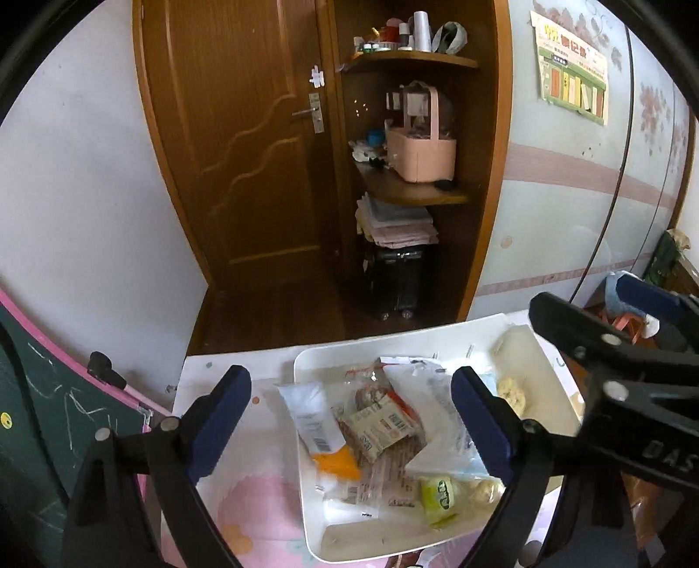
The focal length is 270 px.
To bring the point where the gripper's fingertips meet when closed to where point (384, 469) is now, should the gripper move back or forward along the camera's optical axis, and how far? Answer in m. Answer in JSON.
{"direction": "forward", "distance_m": 0.112}

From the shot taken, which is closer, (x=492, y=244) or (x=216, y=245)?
(x=492, y=244)

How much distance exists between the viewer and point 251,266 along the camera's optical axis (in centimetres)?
147.4

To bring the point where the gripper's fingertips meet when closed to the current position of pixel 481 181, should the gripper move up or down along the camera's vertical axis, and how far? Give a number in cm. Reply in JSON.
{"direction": "up", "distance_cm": 35.9}

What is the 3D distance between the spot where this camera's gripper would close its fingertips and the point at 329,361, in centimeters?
20.4

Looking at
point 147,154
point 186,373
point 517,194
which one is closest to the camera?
point 186,373

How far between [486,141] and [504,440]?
29.07 inches

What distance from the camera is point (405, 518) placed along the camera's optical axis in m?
0.214

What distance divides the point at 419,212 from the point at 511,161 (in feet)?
1.699

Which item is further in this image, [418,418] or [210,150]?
[210,150]

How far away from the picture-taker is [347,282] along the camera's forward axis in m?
1.527

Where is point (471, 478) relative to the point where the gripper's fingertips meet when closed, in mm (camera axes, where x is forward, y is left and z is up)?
(61, -117, -138)

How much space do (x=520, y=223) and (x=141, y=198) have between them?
1475 mm

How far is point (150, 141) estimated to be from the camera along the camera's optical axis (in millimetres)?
858

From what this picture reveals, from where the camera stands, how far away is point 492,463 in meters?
0.067

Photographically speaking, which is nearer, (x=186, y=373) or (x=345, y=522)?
(x=345, y=522)

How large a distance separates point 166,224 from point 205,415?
1355 mm

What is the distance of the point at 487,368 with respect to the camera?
14.32 inches

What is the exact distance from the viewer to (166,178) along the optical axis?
3.335 feet

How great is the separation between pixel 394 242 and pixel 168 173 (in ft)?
3.703

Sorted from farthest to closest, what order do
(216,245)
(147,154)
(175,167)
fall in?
(216,245) > (175,167) > (147,154)

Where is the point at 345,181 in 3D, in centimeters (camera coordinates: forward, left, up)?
(119.3, 0.8, 54.1)

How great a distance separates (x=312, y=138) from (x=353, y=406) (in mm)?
1128

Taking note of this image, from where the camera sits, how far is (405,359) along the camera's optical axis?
0.340 metres

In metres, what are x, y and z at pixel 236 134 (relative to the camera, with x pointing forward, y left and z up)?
(0.975, 0.499, 0.728)

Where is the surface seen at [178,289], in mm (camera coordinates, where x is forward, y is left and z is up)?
(1158, 845, 37)

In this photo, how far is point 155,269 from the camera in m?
0.969
